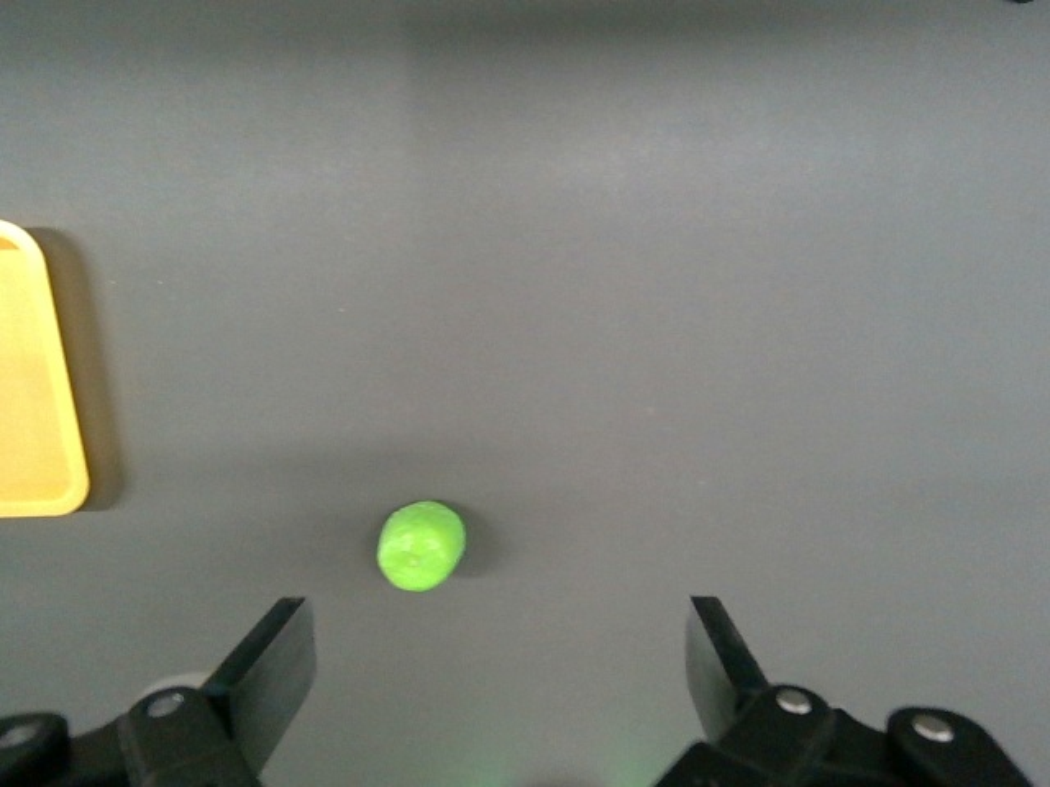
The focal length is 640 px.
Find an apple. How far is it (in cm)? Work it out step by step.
Position in the image: (422, 545)
Edges: (421, 500), (421, 592)
Span in the image = 592 − 500 = 92 px
True span ≈ 8.2 cm
Distance = focal length × true span ÷ span in the image = 640 × 8.2 ÷ 92 = 57.0 cm
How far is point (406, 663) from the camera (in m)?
0.641
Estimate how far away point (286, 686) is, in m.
0.135
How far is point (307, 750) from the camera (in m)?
0.664
